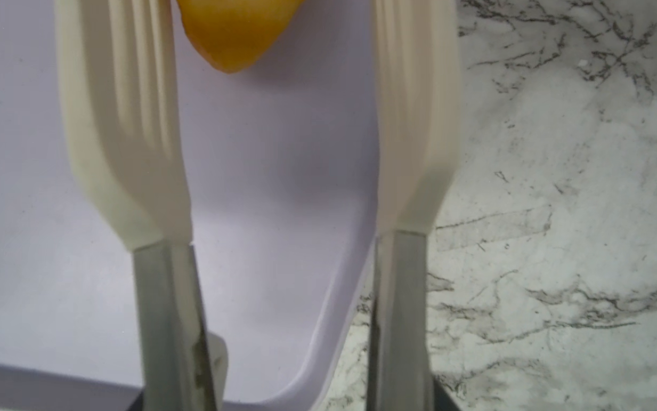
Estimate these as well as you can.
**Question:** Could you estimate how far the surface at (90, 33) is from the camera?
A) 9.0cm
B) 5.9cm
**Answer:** B

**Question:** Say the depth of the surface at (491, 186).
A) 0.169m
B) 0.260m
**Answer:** A

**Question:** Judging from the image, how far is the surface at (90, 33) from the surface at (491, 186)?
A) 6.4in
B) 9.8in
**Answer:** A

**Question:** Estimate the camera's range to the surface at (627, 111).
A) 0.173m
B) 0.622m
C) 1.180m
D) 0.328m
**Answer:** A

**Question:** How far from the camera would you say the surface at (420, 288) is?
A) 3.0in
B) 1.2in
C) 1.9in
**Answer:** A

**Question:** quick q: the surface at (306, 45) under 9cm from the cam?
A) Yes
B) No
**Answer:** B

